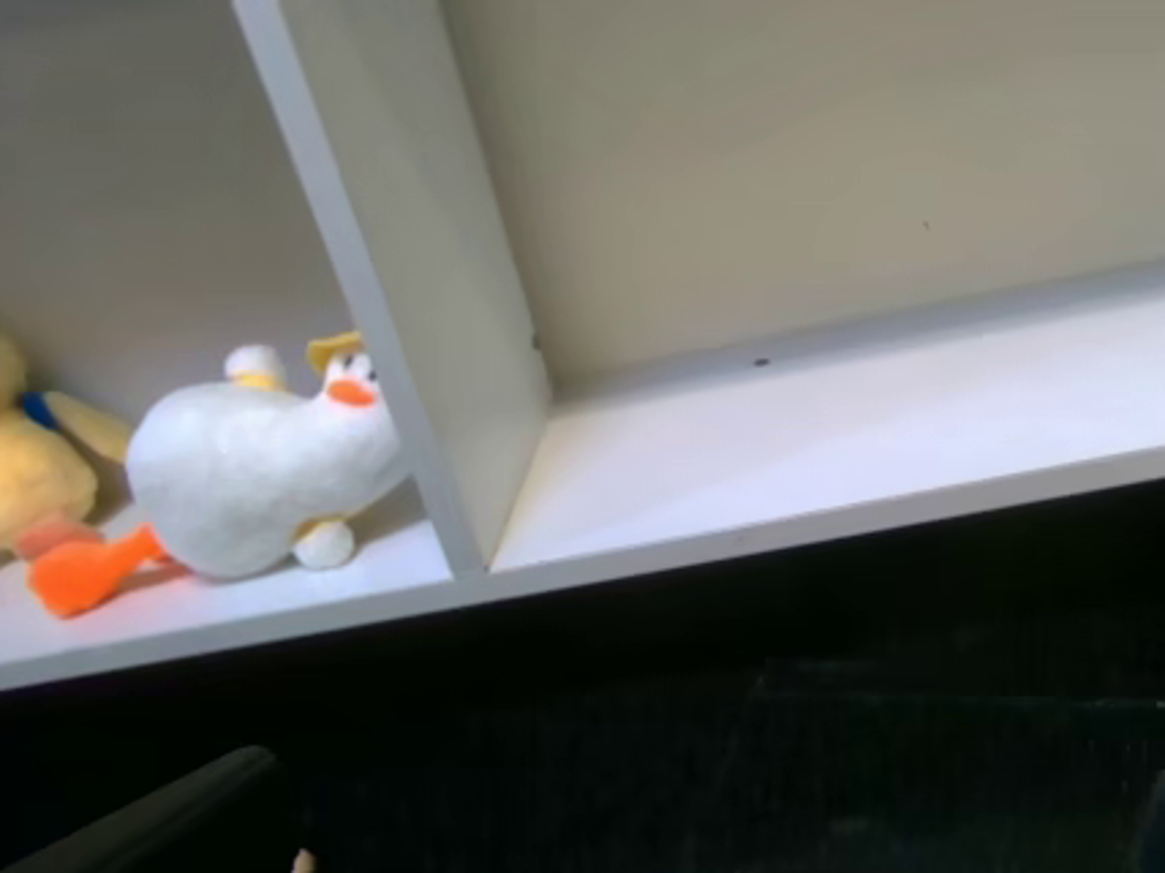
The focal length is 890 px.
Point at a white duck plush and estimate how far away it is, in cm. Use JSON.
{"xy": [265, 463], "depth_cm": 33.3}
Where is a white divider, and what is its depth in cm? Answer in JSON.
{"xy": [355, 58], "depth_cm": 28.7}
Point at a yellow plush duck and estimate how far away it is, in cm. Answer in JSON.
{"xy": [4, 477], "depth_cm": 40.4}
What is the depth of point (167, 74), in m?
0.401
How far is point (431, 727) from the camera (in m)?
0.393
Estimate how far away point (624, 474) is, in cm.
37.0
